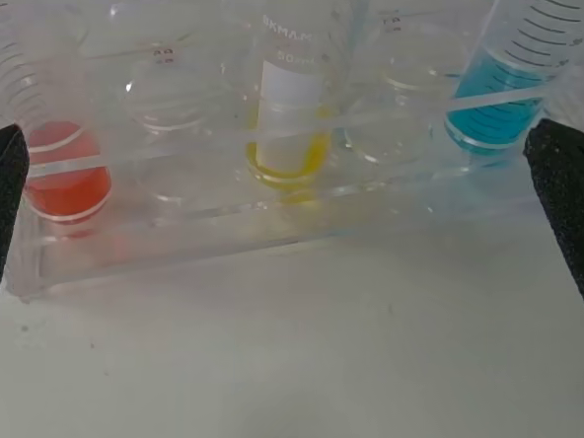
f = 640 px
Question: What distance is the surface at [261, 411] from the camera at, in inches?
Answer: Maybe 8.1 in.

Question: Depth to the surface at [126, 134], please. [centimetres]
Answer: 26.3 cm or so.

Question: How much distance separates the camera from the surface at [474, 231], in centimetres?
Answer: 25.1 cm from the camera.

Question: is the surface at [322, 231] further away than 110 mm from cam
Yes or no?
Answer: Yes.

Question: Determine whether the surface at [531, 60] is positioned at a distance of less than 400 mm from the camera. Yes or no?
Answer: Yes.

